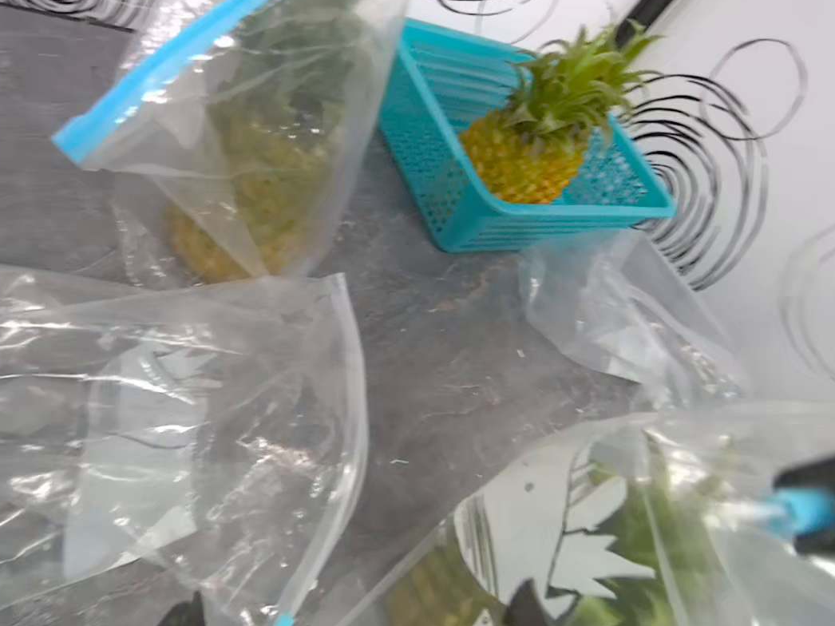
If this photo were flipped top to bottom, which half would the blue zip strip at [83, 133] appear in, left or right? Left
If someone wants to set a spoon beside the blue zip strip on the side opposite the gripper, which side, left or right, in the camera's view should they use? Left
